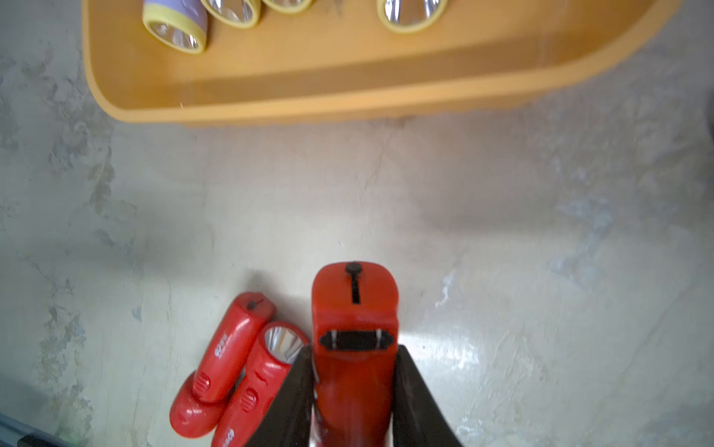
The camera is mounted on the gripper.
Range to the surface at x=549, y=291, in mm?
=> 174 mm
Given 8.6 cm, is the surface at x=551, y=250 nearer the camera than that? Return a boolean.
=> False
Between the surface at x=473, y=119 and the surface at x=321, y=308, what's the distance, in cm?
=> 17.3 cm
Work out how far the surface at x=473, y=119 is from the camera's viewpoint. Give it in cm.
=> 18.4 cm
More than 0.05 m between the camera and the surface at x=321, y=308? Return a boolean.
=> True
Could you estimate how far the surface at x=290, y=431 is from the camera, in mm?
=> 61 mm
